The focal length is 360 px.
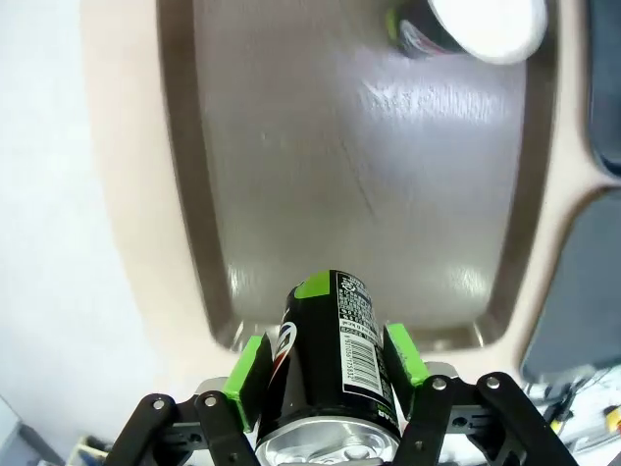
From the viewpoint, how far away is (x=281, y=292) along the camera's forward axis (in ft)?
1.055

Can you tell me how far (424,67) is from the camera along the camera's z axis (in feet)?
0.746

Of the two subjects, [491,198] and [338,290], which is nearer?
[338,290]

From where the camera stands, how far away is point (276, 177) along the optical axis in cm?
27.2

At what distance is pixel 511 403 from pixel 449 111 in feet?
0.702

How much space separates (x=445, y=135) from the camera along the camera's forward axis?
249 millimetres

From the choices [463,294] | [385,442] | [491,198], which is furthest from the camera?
[463,294]

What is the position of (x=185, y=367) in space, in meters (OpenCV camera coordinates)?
(-0.151, 0.162, 0.392)

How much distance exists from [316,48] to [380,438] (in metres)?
0.234

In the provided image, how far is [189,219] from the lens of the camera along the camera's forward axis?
27.4 cm

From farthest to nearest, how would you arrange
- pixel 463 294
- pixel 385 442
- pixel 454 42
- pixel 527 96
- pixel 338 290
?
pixel 463 294
pixel 527 96
pixel 338 290
pixel 454 42
pixel 385 442

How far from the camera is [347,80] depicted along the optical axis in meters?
0.236

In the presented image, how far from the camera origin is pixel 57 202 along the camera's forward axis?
327mm

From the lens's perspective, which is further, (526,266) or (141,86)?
(526,266)

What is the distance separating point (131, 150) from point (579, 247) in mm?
427

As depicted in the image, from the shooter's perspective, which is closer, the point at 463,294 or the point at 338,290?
the point at 338,290

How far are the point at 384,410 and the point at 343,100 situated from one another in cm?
20.6

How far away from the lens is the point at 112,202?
29.5cm

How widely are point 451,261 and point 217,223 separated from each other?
0.206 meters

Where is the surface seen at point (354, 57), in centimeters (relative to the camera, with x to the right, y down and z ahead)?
(3.1, -12.3, 22.8)

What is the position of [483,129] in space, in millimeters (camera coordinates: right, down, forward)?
(133, -80, 244)

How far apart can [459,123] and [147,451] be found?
0.270 metres

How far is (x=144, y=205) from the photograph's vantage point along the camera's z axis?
11.53 inches
